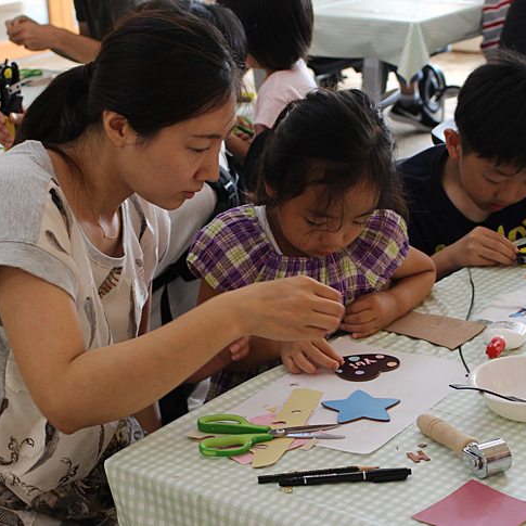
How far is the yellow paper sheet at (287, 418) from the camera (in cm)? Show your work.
Edges: (311, 389), (257, 467)
Actual size across the view ≈ 12.5 cm
Size in the image = √((311 − 257)² + (467 − 389)²) = 95 px
Focal length ≈ 750 px
Distance from the camera = focal length × actual size / size in the image = 750 × 12.5 / 95 = 98.7 cm
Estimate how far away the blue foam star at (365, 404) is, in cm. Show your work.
Edges: (321, 403), (399, 400)
Actual size across the view ≈ 10.5 cm
Size in the image = √((399 − 321)² + (403 − 400)²) = 78 px
Distance from the camera = focal length × actual size / size in the image = 750 × 10.5 / 78 = 101.0 cm
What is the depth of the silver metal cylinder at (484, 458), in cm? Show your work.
Edges: (463, 458), (511, 458)
Actual size across the view ≈ 5.5 cm
Size in the image = 511 − 463 = 48 px
Distance from the camera = focal length × actual size / size in the image = 750 × 5.5 / 48 = 85.9 cm
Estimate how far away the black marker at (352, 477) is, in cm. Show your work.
Edges: (281, 480), (410, 474)
Actual size across the view ≈ 14.5 cm
Size in the image = √((410 − 281)² + (480 − 474)²) = 129 px
Distance from the camera = focal length × actual size / size in the image = 750 × 14.5 / 129 = 84.3 cm
